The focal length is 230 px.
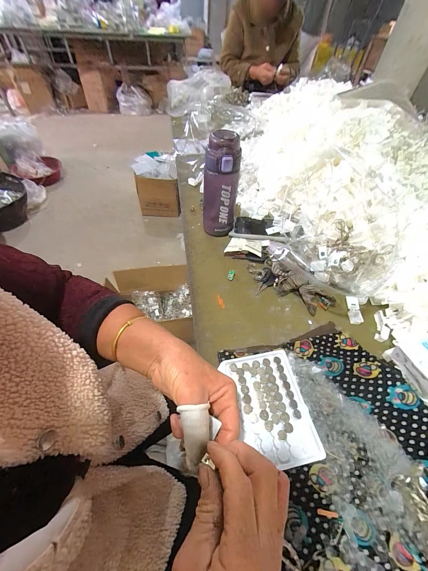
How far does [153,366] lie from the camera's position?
252 mm

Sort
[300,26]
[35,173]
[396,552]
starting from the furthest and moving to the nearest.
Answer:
[35,173], [300,26], [396,552]

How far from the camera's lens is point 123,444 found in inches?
13.42

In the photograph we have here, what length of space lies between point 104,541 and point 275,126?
1324 mm

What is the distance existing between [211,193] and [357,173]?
0.331 meters

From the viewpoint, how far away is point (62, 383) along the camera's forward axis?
0.743 feet

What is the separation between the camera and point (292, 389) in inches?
12.09

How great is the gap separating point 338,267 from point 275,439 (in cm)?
31.2

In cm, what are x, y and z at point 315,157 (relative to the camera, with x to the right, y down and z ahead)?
(23.2, -29.4, 52.6)

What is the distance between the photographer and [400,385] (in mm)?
310

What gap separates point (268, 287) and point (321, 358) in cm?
16.1

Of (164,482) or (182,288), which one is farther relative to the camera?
(182,288)

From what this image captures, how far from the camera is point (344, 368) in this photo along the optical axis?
1.137ft

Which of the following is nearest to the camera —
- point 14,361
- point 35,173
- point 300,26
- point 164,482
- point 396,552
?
point 14,361

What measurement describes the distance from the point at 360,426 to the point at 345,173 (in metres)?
0.492

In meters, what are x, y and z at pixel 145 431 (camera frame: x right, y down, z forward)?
(-0.119, 0.252, 0.396)

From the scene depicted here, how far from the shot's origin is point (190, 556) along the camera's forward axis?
151 mm

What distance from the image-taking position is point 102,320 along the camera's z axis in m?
0.288

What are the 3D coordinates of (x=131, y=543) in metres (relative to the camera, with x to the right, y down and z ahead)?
(-0.116, 0.362, 0.322)

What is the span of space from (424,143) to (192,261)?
30.82 inches

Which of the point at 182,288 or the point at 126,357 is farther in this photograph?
the point at 182,288

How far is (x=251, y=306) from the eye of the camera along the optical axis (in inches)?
17.12

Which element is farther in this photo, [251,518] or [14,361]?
[14,361]
